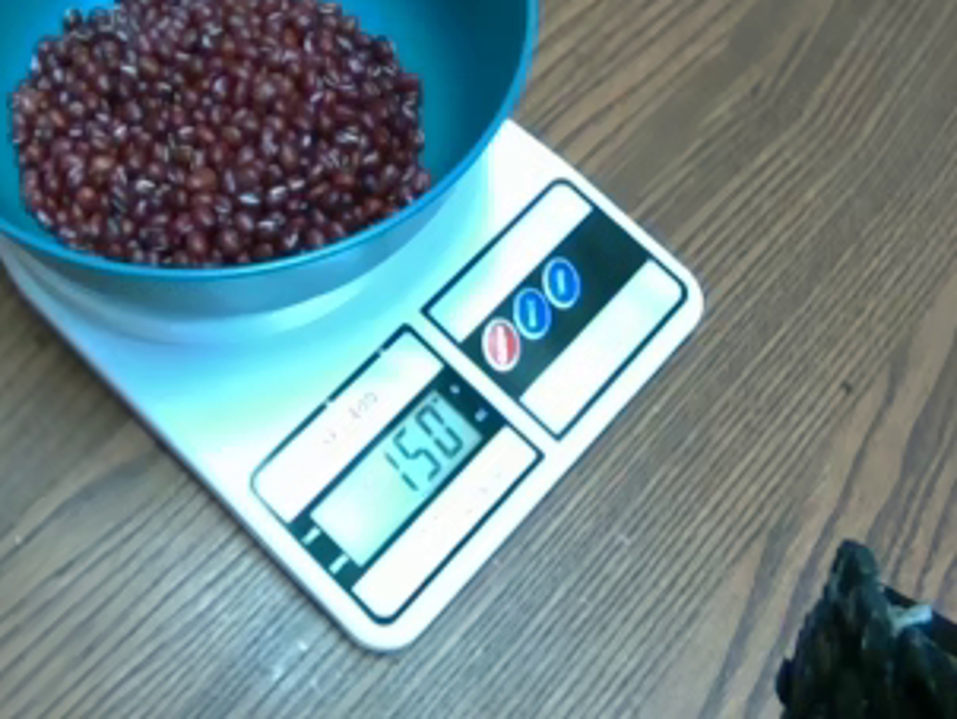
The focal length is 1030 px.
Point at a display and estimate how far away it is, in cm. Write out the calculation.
Pixel: (432, 441)
Edge pixels: (334, 539), (460, 413)
Size in pixels = sqrt((460 - 334)^2 + (539 - 413)^2) = 178 px
Real size: about 5.2 cm
Depth = focal length * real size / size in pixels = 1030 * 5.2 / 178 = 30.1 cm
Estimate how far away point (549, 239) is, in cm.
32.3
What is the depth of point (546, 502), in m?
0.307
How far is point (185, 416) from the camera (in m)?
0.295
